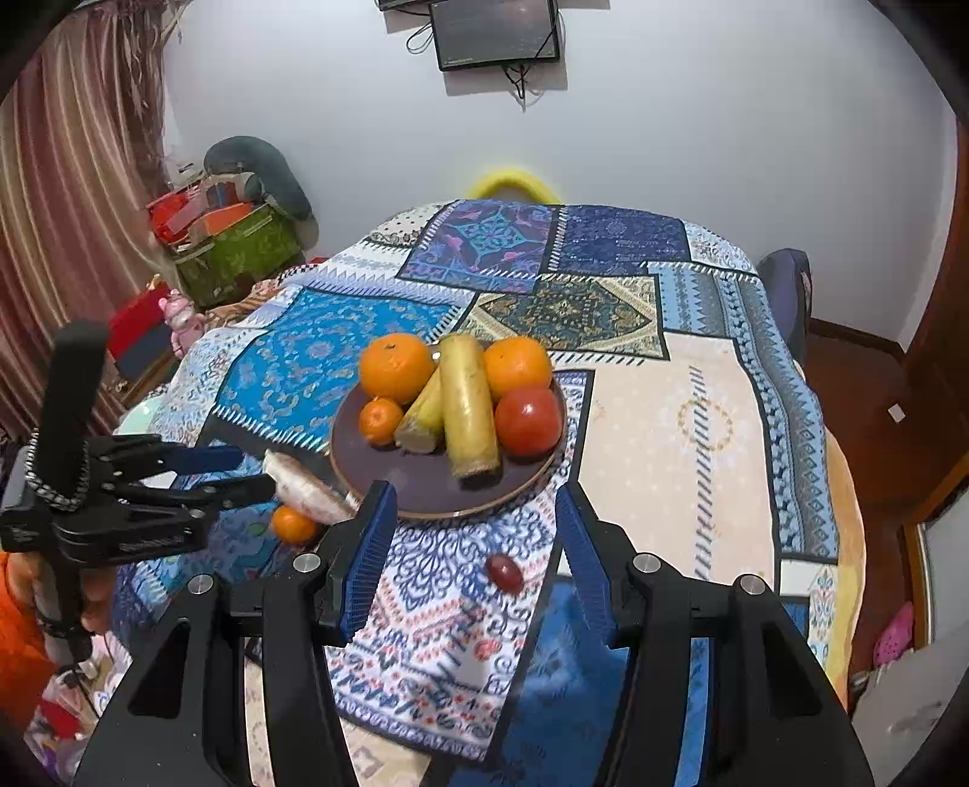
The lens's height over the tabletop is 242 millimeters.
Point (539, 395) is 53 millimeters above the tabletop.
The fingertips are 123 millimeters off the tabletop.
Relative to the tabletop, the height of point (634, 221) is 28 millimeters.
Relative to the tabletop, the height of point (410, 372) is 39 millimeters.
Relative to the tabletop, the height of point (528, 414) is 48 millimeters.
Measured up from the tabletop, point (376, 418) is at 28 millimeters.
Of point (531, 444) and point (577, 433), point (531, 444) is higher.
